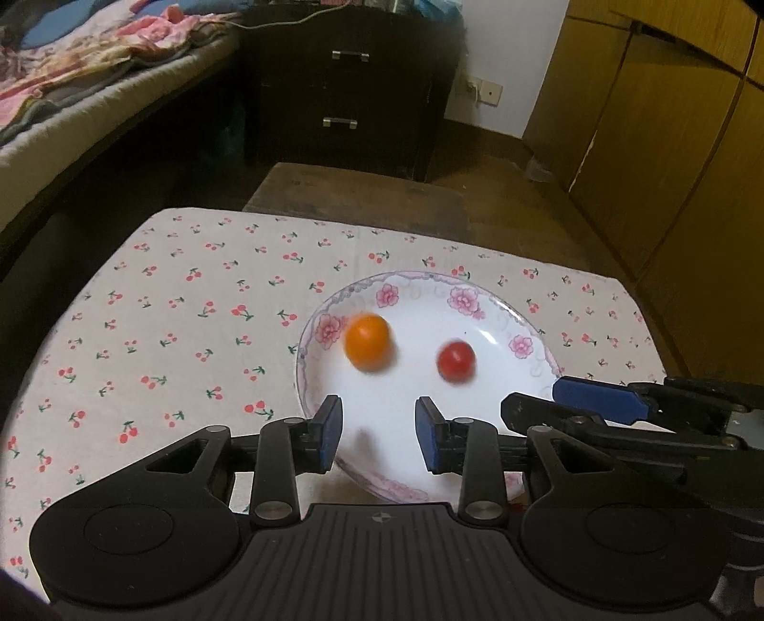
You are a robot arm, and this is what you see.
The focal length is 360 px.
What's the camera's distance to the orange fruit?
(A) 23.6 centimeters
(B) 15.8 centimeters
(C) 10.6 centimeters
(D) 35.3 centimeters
(A) 23.6 centimeters
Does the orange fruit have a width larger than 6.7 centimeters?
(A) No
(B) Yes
(A) No
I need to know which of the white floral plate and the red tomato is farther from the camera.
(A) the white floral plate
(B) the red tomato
(A) the white floral plate
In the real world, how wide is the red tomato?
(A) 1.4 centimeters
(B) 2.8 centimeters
(B) 2.8 centimeters
